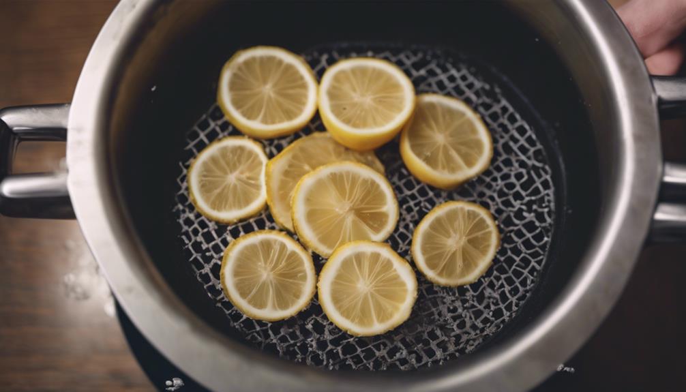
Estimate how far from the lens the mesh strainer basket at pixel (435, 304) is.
It's 0.386 m away.
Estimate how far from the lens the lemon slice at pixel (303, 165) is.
It's 0.400 m away.
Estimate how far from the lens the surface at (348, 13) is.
It's 0.412 m away.
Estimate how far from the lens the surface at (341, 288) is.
It's 0.373 m away.
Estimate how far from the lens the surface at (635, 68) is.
It's 0.331 m away.
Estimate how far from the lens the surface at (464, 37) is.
It's 0.416 m away.
